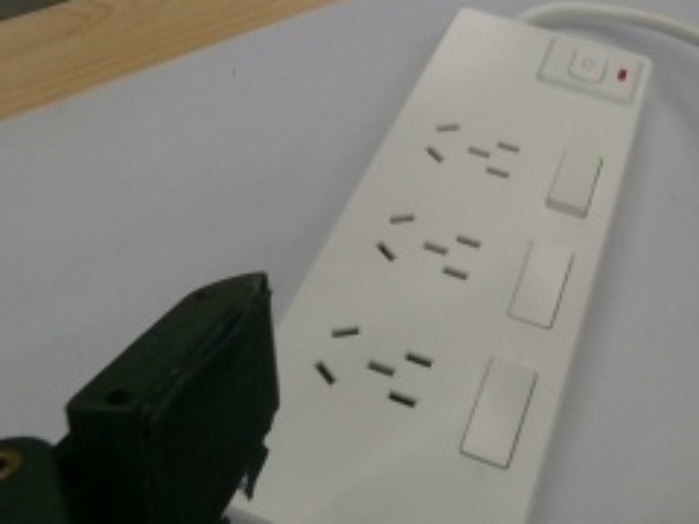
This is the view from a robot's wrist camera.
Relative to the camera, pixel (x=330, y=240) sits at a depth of 20.7 cm.
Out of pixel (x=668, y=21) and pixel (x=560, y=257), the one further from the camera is pixel (x=668, y=21).
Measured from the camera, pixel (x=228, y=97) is 28.1 cm away.
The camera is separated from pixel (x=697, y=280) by 21.3 cm.
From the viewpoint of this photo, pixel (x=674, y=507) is 17.4 cm away.
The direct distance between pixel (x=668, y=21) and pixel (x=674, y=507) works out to 20.4 cm.
